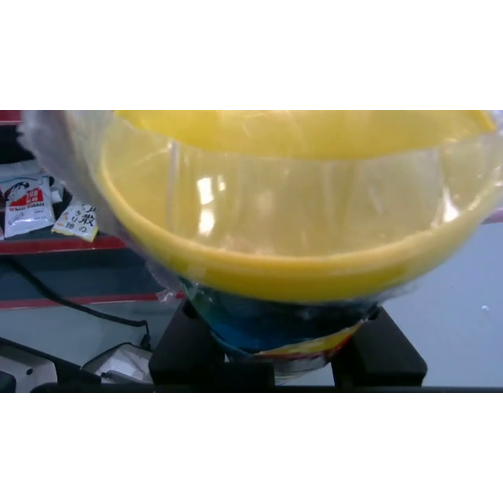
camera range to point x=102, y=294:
107.8 centimeters.
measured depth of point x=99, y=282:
109.2 centimeters.
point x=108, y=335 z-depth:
108.7 centimeters.
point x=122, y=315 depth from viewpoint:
113.2 centimeters.
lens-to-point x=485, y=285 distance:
127.2 centimeters.
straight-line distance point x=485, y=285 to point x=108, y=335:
178.0 centimeters.
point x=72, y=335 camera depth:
108.4 centimeters.
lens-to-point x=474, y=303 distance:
123.6 centimeters.
